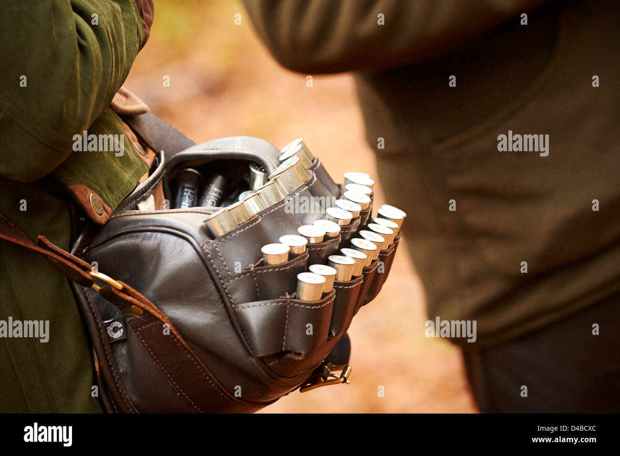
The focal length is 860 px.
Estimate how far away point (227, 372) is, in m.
0.583
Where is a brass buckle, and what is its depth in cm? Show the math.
Pixel: (326, 377)
Edge pixels: (299, 388), (350, 368)
Apparent span = √((350 − 299)² + (388 − 368)²) = 55 px
Real span ≈ 4.2 cm
Distance = focal length × real span ÷ apparent span = 860 × 4.2 ÷ 55 = 65.7 cm
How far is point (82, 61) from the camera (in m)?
0.540
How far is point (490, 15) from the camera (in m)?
0.666
